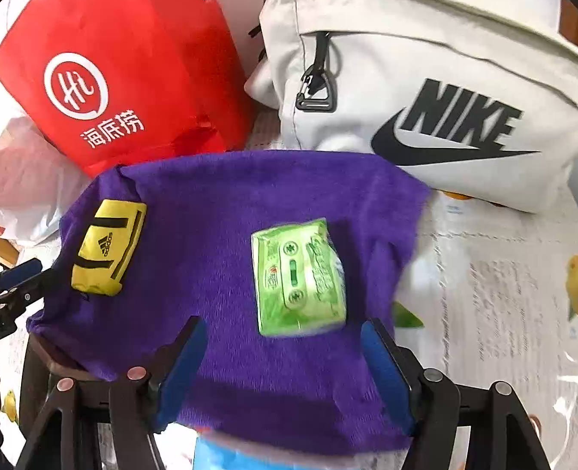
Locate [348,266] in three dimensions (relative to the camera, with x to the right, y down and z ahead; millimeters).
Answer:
(42, 22, 182)

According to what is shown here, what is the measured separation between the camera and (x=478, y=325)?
0.149 metres

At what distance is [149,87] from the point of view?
171 mm

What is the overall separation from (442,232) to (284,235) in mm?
128

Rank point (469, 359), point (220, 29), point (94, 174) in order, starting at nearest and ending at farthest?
point (469, 359) → point (220, 29) → point (94, 174)

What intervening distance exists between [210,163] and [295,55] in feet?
0.401

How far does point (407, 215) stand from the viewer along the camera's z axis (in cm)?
16.1

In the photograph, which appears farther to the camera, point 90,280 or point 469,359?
point 90,280

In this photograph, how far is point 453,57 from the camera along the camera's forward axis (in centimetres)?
12.2

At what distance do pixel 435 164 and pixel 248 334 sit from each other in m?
0.188

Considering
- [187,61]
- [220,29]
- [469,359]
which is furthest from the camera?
[220,29]

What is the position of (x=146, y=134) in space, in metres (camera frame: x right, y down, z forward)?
(-0.138, -0.101, 0.217)

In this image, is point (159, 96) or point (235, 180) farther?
point (235, 180)

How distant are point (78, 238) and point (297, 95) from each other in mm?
279

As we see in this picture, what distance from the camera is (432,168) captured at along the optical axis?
7.06 inches

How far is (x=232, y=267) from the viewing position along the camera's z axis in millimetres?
205

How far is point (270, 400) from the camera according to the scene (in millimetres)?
149

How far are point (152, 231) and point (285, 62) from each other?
0.201 meters

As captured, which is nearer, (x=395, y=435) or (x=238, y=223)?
(x=395, y=435)

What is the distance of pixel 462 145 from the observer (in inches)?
6.08

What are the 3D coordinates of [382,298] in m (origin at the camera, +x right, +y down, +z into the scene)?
(0.056, 0.037, 0.147)

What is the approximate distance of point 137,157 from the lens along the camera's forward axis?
0.818 ft

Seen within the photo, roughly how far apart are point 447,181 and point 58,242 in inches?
19.35
